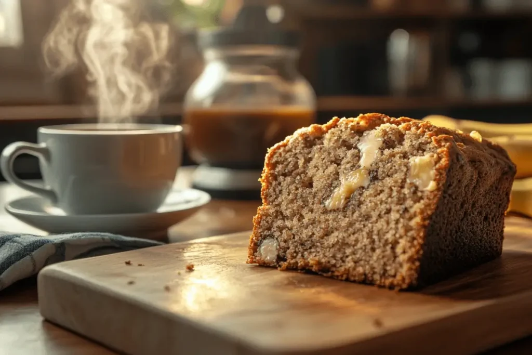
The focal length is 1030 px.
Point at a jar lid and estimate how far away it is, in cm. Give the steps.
Location: (249, 31)
Edges: (199, 34), (297, 32)
Size in pixels = sqrt((297 - 199)^2 + (34 - 32)^2) = 98 px
Actual size: about 9.1 cm
Distance = focal length * actual size / size in pixels = 1030 * 9.1 / 98 = 95.6 cm
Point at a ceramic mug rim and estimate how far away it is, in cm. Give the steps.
Location: (110, 127)
Edges: (37, 129), (182, 128)
Size in pixels = sqrt((182 - 37)^2 + (129 - 128)^2) = 145 px
Actual size: about 10.8 cm
Distance = focal length * actual size / size in pixels = 1030 * 10.8 / 145 = 76.7 cm
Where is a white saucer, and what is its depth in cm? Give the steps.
Location: (110, 222)
Edges: (12, 214), (209, 200)
Size in pixels = sqrt((209 - 12)^2 + (214 - 200)^2) = 197 px
Actual size: about 13.4 cm
Distance = focal length * actual size / size in pixels = 1030 * 13.4 / 197 = 70.1 cm
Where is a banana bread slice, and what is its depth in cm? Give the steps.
Location: (381, 200)
Edges: (258, 209), (509, 194)
Size in pixels = sqrt((509 - 258)^2 + (209 - 194)^2) = 251 px
Actual size: about 14.7 cm
Distance = focal length * actual size / size in pixels = 1030 * 14.7 / 251 = 60.3 cm
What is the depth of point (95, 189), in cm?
71.7
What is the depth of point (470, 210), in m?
0.614
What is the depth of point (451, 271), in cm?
58.9
